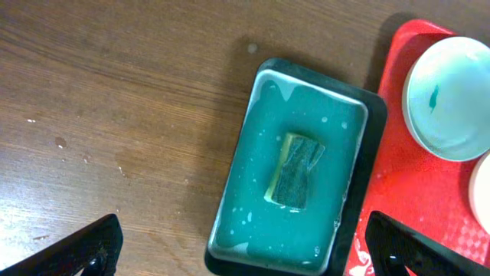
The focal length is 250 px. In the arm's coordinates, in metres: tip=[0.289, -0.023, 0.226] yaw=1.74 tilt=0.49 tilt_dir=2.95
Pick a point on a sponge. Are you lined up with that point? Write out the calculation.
Sponge: at (295, 170)
Going straight down, the gripper lands at: (211, 162)
Offset right in the image ~ 0.109 m
Offset up in the image ~ -0.008 m
Image right, in the arm's axes = (cos(yaw), sin(yaw)) = (cos(1.74), sin(1.74)) = (-0.168, 0.986)
Image up, in the arm's axes = (-sin(yaw), cos(yaw)) = (-0.986, -0.168)
Move = offset right * image right + offset up * image up = 0.109 * (-0.168, 0.986) + (-0.008) * (-0.986, -0.168) = (-0.010, 0.109) m
Target = tip + move = (0.289, -0.023) + (-0.010, 0.109) = (0.279, 0.086) m
Distance to move = sqrt((-0.010)**2 + 0.109**2) = 0.109 m
Lined up (within 0.02 m)? 0.109 >= 0.02, so no
